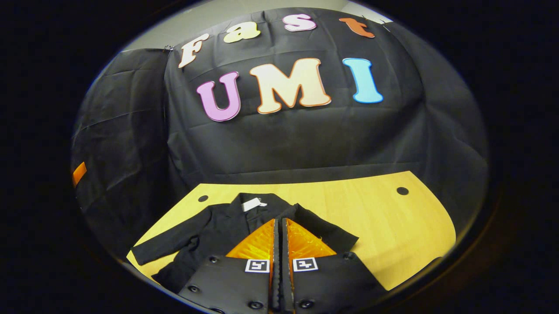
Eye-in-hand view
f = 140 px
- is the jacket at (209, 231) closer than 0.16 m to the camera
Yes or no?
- no
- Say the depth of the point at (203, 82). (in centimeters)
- approx. 61.1 cm
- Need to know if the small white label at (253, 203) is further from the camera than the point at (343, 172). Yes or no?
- no
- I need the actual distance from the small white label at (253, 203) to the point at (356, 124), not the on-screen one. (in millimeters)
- approx. 627 mm
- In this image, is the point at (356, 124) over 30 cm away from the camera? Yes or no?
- yes
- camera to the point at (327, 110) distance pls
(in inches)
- approx. 23.7 in
